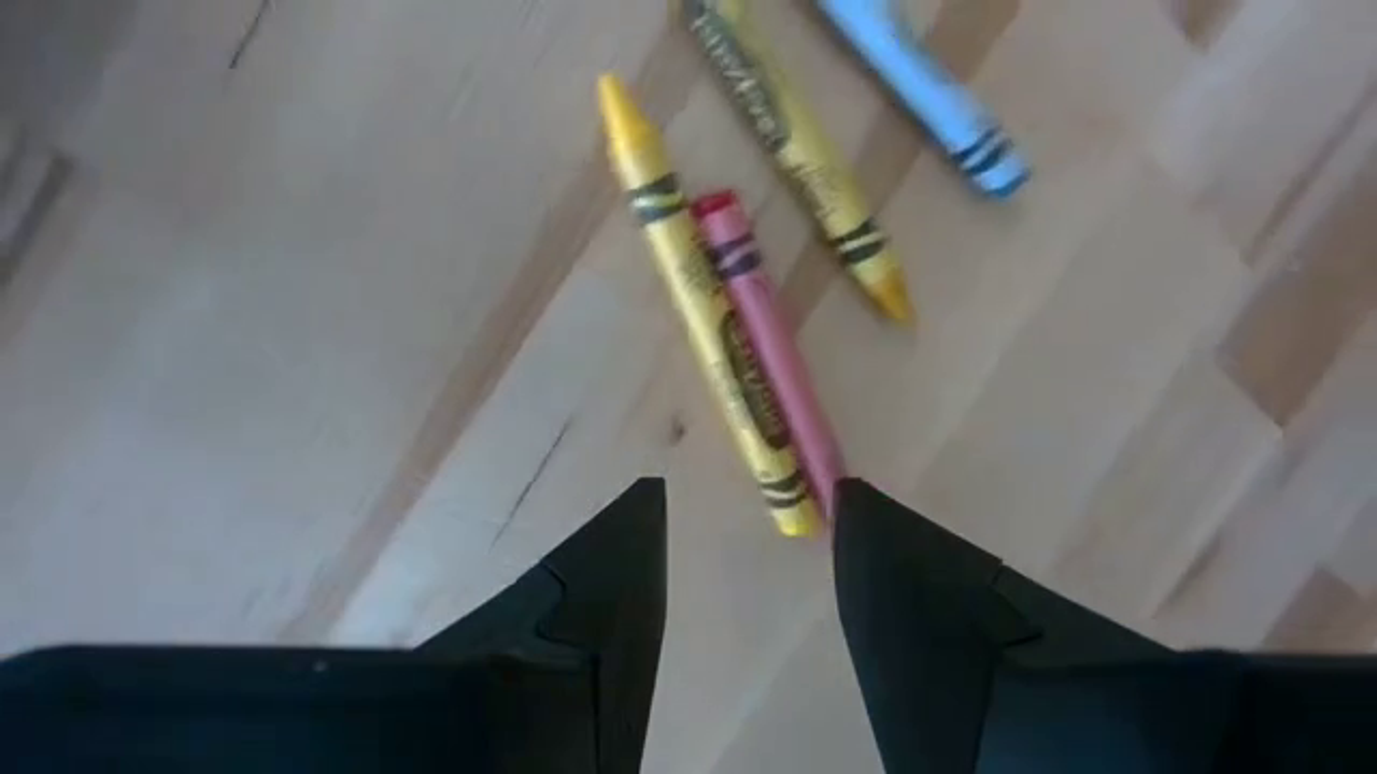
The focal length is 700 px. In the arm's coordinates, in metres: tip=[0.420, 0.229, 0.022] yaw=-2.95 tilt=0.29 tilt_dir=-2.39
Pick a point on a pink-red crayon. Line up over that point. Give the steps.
Pink-red crayon: pixel (724, 224)
Going straight down, the gripper lands at: (707, 460)
Error right in the image ≈ 0.001 m
Error up in the image ≈ 0.045 m
Image right, in the arm's axes = (cos(yaw), sin(yaw)) = (cos(-2.95), sin(-2.95)) = (-0.982, -0.190)
Image up, in the arm's axes = (-sin(yaw), cos(yaw)) = (0.190, -0.982)
Move = error right × image right + error up × image up = 0.001 × (-0.982, -0.190) + 0.045 × (0.190, -0.982) = (0.008, -0.044) m
Goal = tip + move = (0.420, 0.229) + (0.008, -0.044) = (0.428, 0.185) m
Distance to move = √(0.008² + (-0.044)²) = 0.045 m
Lined up to begin with (within 0.02 m)? 0.045 ≥ 0.02, so no
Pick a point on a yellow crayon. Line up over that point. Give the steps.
Yellow crayon: pixel (719, 342)
Going straight down, the gripper lands at: (707, 460)
Error right in the image ≈ 0.001 m
Error up in the image ≈ 0.024 m
Image right, in the arm's axes = (cos(yaw), sin(yaw)) = (cos(-2.95), sin(-2.95)) = (-0.982, -0.190)
Image up, in the arm's axes = (-sin(yaw), cos(yaw)) = (0.190, -0.982)
Move = error right × image right + error up × image up = 0.001 × (-0.982, -0.190) + 0.024 × (0.190, -0.982) = (0.004, -0.024) m
Goal = tip + move = (0.420, 0.229) + (0.004, -0.024) = (0.424, 0.205) m
Distance to move = √(0.004² + (-0.024)²) = 0.024 m
Lined up to begin with (within 0.02 m)? 0.024 ≥ 0.02, so no
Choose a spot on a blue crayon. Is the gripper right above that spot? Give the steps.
Blue crayon: pixel (939, 99)
Going straight down, the gripper lands at: (707, 460)
Error right in the image ≈ 0.042 m
Error up in the image ≈ 0.067 m
Image right, in the arm's axes = (cos(yaw), sin(yaw)) = (cos(-2.95), sin(-2.95)) = (-0.982, -0.190)
Image up, in the arm's axes = (-sin(yaw), cos(yaw)) = (0.190, -0.982)
Move = error right × image right + error up × image up = 0.042 × (-0.982, -0.190) + 0.067 × (0.190, -0.982) = (-0.029, -0.074) m
Goal = tip + move = (0.420, 0.229) + (-0.029, -0.074) = (0.391, 0.155) m
Distance to move = √((-0.029)² + (-0.074)²) = 0.079 m
Lined up (within 0.02 m)? 0.079 ≥ 0.02, so no
